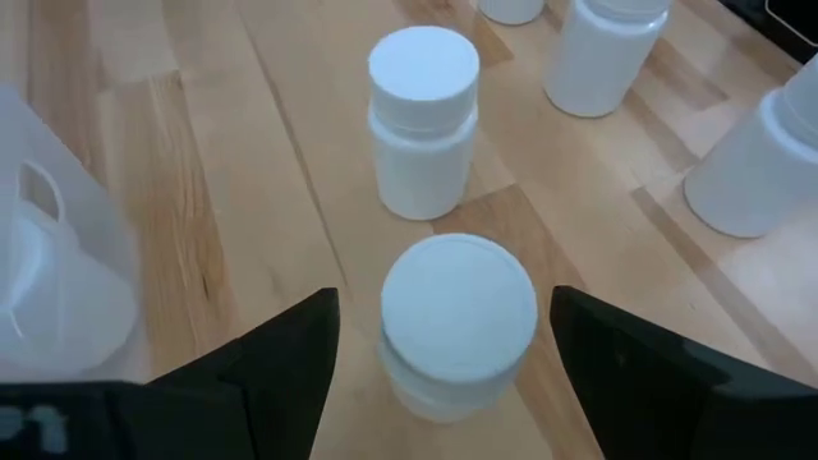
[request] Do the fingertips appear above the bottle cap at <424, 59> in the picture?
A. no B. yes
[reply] A
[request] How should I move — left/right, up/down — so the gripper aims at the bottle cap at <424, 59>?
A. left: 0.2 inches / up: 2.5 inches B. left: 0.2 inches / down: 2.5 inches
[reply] A
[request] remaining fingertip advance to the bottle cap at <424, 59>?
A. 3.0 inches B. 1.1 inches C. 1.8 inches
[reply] C
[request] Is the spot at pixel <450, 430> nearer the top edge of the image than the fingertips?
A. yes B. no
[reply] B
